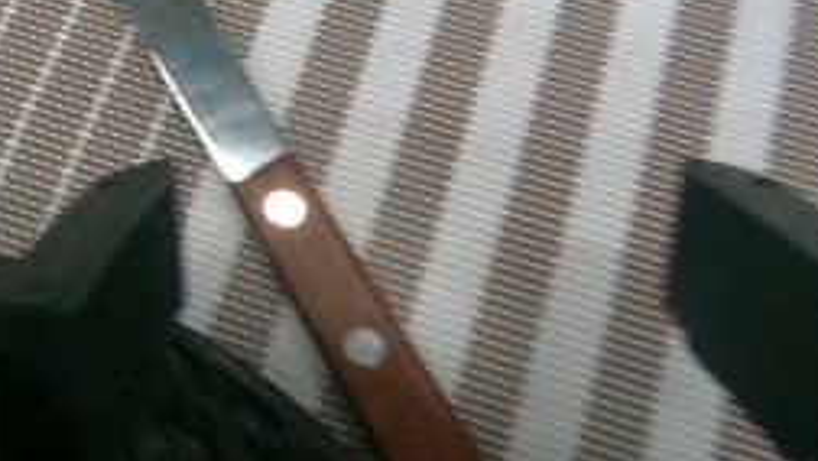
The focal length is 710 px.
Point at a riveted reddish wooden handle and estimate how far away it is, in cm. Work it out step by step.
Position in the image: (423, 446)
Endpoints: (345, 390), (411, 349)
Apparent size = sqrt((411 - 345)**2 + (390 - 349)**2) = 78 px
Physical size ~ 1.3 cm
Distance from the camera = focal length * physical size / apparent size = 710 * 1.3 / 78 = 11.8 cm
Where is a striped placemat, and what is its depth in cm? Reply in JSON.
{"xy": [514, 40], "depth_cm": 13.9}
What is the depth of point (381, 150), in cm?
13.4
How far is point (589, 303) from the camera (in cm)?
12.6
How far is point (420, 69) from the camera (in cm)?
13.8
